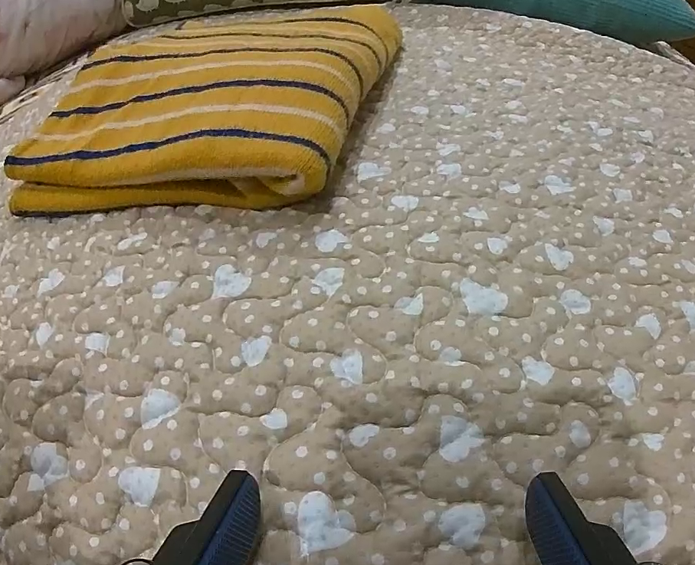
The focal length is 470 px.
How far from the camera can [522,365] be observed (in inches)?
5.78

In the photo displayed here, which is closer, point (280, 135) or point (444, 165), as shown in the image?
point (280, 135)

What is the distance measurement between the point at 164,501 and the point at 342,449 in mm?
56

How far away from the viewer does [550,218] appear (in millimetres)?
206

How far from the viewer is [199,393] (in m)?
0.14

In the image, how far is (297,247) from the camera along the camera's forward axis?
194 millimetres

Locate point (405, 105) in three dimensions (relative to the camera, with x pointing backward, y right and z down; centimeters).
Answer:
(-29.5, 3.6, -11.8)

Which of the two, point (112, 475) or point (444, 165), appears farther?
point (444, 165)

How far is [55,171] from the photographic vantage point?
0.23m

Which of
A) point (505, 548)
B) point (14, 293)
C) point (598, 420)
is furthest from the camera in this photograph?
point (14, 293)

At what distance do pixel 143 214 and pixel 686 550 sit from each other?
271 mm

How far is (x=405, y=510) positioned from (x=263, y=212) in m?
0.15

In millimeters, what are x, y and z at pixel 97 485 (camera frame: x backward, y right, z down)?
(-122, -80, 59)

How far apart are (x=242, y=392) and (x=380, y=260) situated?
75 millimetres

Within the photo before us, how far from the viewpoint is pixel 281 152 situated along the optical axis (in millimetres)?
193

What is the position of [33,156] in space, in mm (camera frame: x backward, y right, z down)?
(-234, -192, -83)

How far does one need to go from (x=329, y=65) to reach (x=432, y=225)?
11.3cm

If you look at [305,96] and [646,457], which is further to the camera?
[305,96]

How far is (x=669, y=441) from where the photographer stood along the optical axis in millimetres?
122

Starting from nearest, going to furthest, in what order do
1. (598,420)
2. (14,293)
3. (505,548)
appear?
(505,548), (598,420), (14,293)

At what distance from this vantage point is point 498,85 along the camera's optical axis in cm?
34.0

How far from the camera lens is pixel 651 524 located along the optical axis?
0.10 m

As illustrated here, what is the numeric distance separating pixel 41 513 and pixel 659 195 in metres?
0.33
